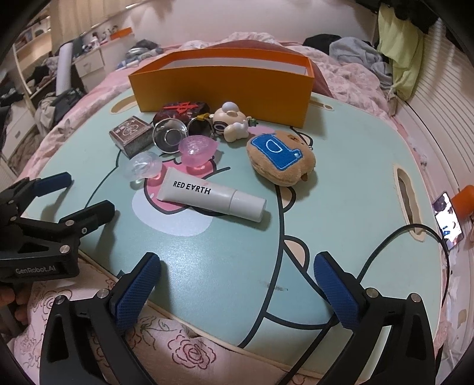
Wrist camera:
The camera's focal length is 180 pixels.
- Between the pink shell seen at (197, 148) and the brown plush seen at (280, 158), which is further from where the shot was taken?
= pink shell
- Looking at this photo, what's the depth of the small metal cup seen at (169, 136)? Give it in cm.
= 15.9
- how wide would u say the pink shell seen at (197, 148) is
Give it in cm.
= 3.3
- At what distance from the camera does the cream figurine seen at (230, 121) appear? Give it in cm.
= 16.0
